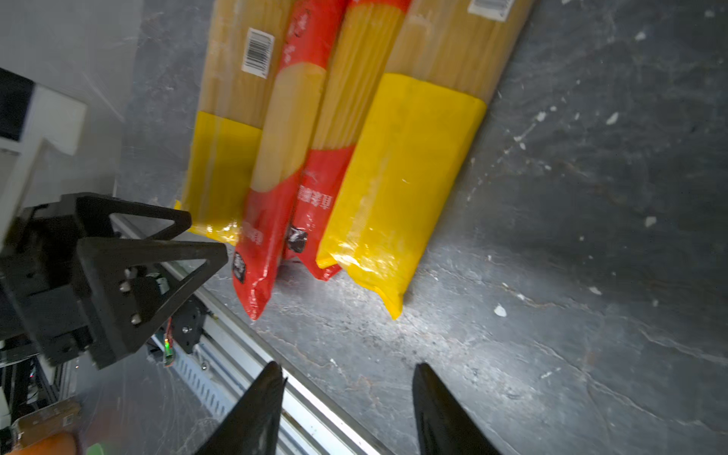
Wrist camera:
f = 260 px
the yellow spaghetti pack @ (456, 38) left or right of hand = Right.
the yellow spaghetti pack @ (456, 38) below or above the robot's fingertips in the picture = Above.
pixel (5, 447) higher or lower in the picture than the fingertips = Lower.
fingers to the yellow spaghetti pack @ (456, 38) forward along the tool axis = 15cm.
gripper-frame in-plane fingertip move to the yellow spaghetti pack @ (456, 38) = 7cm to the right, 12cm up.
